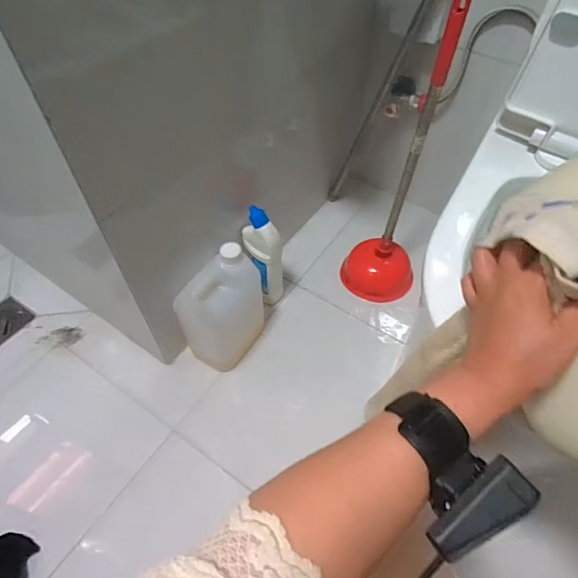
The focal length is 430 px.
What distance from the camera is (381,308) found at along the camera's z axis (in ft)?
3.145

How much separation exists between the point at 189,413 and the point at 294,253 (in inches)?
17.16

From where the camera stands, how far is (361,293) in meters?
0.978

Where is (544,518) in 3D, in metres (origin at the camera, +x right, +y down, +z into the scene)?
(0.415, 0.373, 0.704)

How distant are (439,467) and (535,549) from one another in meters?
0.598

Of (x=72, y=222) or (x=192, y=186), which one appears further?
(x=72, y=222)

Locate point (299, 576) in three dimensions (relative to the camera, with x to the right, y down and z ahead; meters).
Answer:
(0.006, 0.148, 0.222)

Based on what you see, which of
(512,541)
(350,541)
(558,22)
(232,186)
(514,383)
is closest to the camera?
(350,541)

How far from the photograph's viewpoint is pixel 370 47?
0.962 metres

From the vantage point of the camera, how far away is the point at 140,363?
0.882 m

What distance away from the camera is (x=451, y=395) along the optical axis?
0.286 meters

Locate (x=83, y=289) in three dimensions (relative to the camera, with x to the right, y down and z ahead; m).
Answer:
(-0.445, 0.002, 0.937)

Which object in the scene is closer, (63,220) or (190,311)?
(190,311)

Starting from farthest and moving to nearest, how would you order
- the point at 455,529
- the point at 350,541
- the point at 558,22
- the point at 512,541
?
the point at 512,541 > the point at 558,22 > the point at 455,529 > the point at 350,541

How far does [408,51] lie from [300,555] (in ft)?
3.061

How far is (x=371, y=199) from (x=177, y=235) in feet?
1.876

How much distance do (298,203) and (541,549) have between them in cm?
80.3

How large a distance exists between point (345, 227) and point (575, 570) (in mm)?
774

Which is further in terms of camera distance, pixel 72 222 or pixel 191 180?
pixel 72 222

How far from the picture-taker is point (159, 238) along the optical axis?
0.730m

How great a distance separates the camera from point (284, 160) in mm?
962

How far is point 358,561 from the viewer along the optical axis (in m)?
0.237

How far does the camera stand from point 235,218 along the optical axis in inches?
35.00
